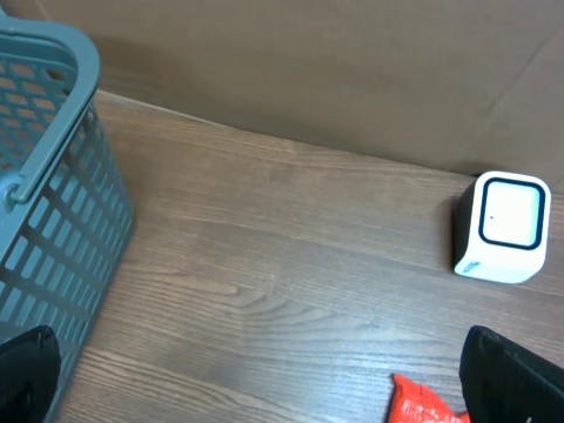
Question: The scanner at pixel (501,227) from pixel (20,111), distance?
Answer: Close to 61.8 cm.

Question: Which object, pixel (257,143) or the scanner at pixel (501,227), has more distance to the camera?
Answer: Pixel (257,143), by depth.

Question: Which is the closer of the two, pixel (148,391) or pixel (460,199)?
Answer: Closer: pixel (148,391)

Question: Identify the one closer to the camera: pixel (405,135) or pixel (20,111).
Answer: The closer one is pixel (20,111).

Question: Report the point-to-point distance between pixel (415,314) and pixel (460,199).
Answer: It comes to 17.9 cm.

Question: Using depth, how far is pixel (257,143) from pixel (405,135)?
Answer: approx 22.6 cm

